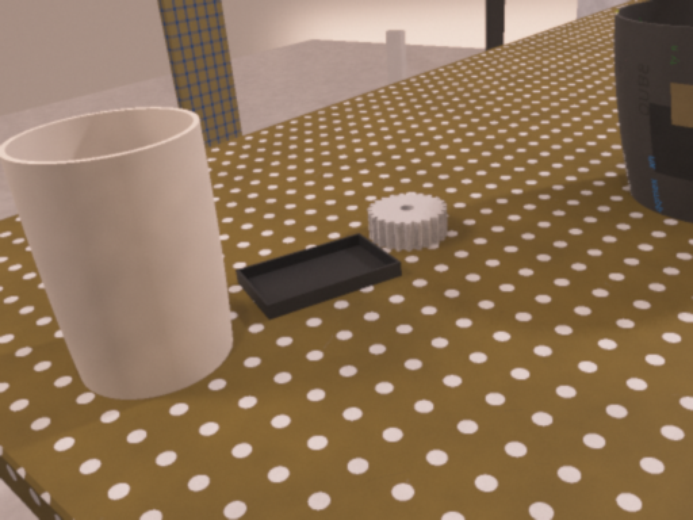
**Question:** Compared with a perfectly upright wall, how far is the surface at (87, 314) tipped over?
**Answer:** 2°

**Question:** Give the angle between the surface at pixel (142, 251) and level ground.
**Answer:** 89°

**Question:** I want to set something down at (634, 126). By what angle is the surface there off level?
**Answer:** 79°

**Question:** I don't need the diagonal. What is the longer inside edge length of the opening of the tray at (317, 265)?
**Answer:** 3 in

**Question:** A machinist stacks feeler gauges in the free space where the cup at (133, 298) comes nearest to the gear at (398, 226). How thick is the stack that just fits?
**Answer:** 5 in

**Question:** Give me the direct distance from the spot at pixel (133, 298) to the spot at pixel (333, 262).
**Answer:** 6 in

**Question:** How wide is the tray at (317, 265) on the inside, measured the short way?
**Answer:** 2 in

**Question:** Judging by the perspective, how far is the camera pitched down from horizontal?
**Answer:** 27°

